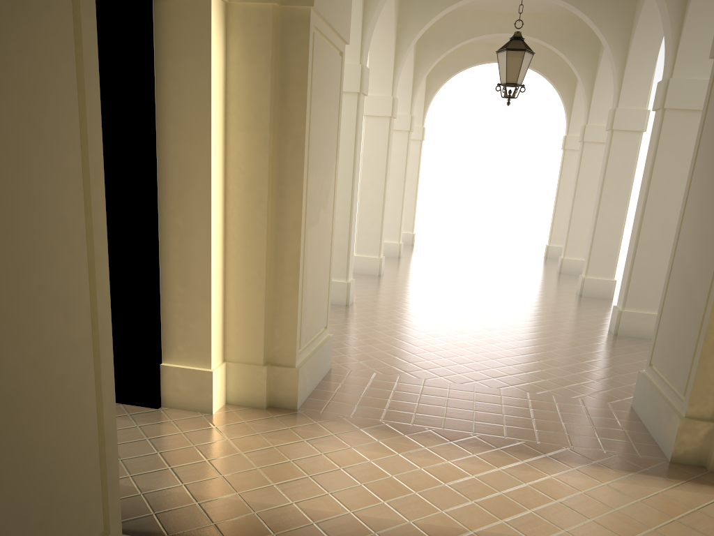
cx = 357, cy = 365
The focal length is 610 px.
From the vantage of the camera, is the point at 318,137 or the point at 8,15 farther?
the point at 318,137

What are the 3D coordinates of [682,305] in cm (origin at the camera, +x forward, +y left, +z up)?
(583, -311, 57)

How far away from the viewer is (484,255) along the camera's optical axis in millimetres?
20444

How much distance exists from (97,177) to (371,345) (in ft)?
20.5

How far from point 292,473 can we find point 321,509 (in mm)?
576

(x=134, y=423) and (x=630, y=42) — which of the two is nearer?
(x=134, y=423)

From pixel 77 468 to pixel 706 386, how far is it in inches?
199

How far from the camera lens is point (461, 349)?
876 cm

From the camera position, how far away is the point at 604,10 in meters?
12.4

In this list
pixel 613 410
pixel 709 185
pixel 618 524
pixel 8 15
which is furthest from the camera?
pixel 613 410

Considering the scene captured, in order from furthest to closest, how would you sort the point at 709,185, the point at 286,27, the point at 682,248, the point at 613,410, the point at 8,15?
the point at 613,410 > the point at 682,248 > the point at 709,185 > the point at 286,27 > the point at 8,15

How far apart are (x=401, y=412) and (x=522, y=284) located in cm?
981

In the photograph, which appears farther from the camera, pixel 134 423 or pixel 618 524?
pixel 134 423

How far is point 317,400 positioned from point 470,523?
2540 mm

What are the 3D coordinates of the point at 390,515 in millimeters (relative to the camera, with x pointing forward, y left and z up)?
(4315, -234, -1058)

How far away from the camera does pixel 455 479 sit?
490cm

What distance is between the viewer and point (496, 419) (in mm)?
6237

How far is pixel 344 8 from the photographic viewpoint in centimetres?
602

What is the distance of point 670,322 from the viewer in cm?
612

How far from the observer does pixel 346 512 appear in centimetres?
431

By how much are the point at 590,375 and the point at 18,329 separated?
7193mm

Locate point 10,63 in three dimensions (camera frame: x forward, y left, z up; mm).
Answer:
(2001, 1137, 987)

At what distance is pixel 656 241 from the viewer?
985 cm
